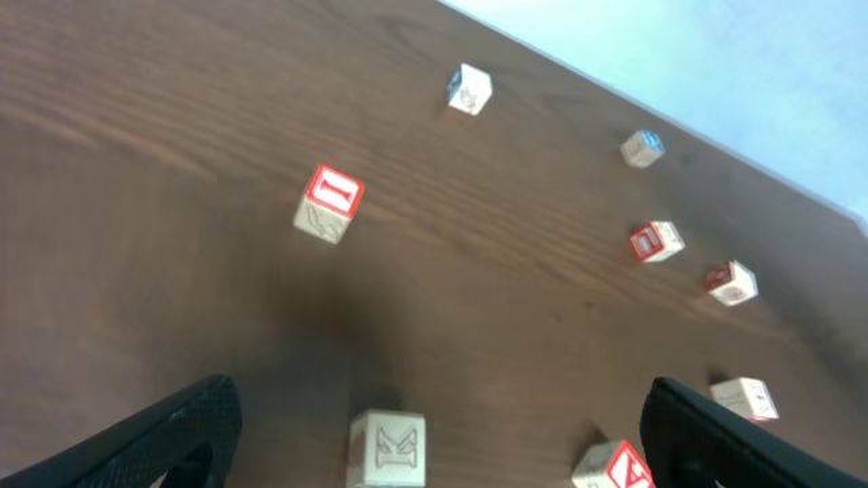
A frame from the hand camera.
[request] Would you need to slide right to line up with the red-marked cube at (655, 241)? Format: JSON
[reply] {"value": true}
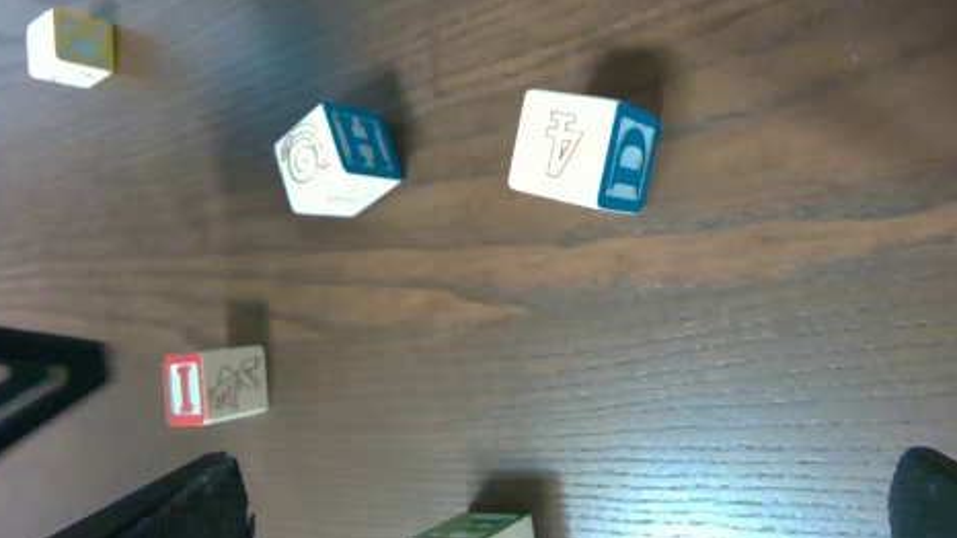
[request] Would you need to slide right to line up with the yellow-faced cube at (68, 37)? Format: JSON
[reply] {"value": false}
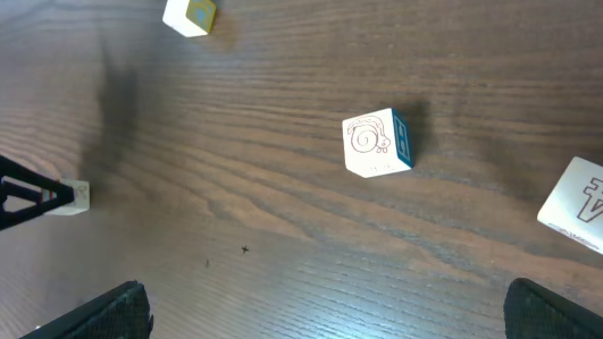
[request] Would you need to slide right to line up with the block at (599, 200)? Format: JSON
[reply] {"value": true}
